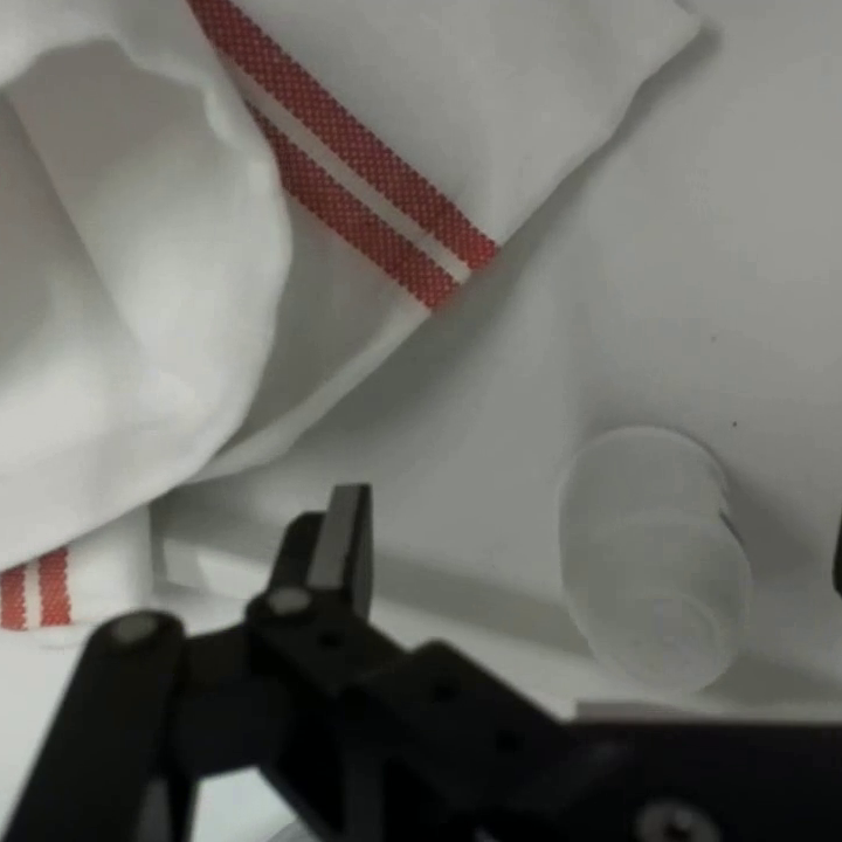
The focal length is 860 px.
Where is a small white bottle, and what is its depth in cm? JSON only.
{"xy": [649, 545], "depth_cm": 17.5}
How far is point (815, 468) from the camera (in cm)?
22.2
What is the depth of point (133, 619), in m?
0.108
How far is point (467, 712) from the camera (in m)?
0.089
